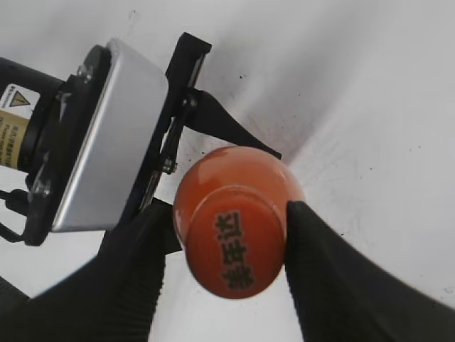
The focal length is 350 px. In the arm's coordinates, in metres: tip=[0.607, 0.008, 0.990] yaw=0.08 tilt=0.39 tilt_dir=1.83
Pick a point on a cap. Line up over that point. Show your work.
Cap: pixel (234, 243)
Going straight down, the gripper lands at: (225, 231)
Offset right in the image ≈ 0.003 m
Offset up in the image ≈ 0.002 m
Image right, in the arm's axes = (cos(yaw), sin(yaw)) = (cos(0.08), sin(0.08)) = (0.997, 0.080)
Image up, in the arm's axes = (-sin(yaw), cos(yaw)) = (-0.080, 0.997)
Move = offset right · image right + offset up · image up = 0.003 · (0.997, 0.080) + 0.002 · (-0.080, 0.997) = (0.003, 0.002) m
New position = tip + move = (0.607, 0.008) + (0.003, 0.002) = (0.610, 0.010) m
Distance to move = √(0.003² + 0.002²) = 0.004 m
Lined up already (within 0.02 m)? 0.004 < 0.02, so yes
